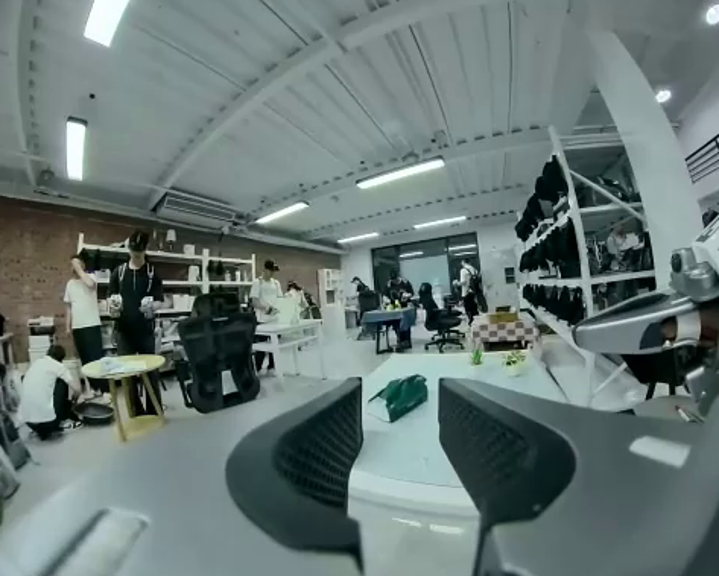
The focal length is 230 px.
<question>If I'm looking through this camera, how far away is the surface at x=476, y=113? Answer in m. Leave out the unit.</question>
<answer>1.80</answer>
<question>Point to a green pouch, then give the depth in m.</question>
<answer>x=402, y=397, 0.55 metres</answer>
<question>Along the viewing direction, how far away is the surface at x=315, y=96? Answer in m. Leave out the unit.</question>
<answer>1.70</answer>
